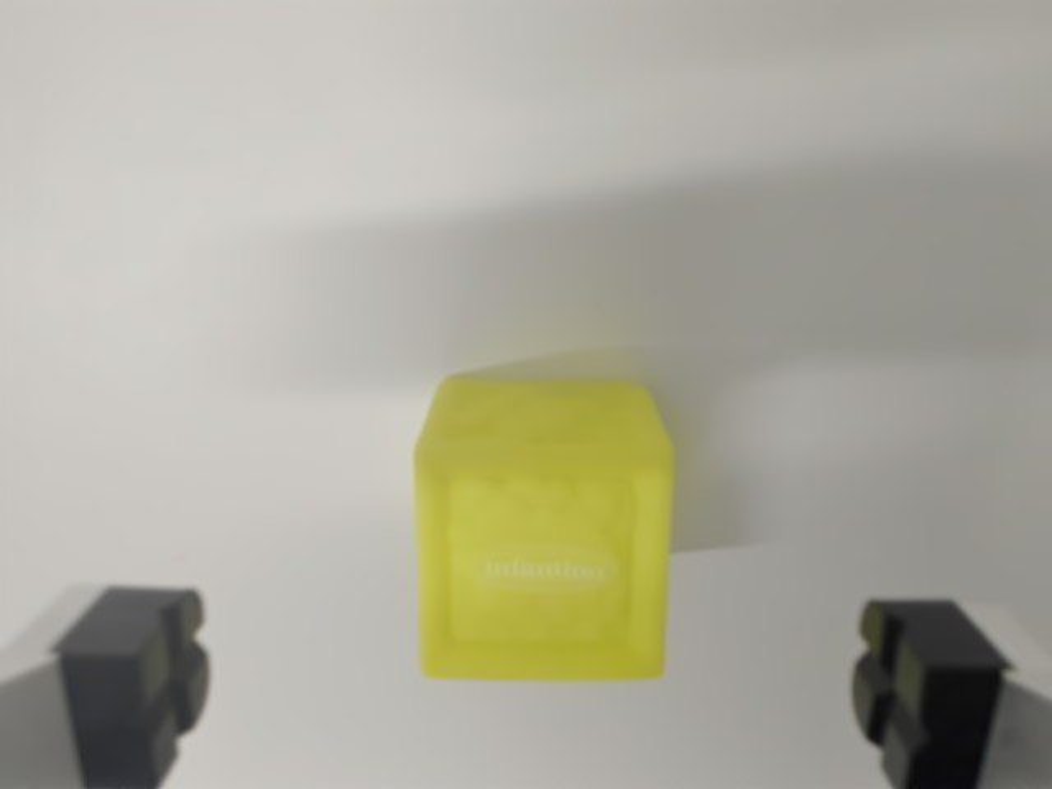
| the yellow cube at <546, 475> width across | 2.1 in |
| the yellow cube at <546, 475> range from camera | 6.8 in |
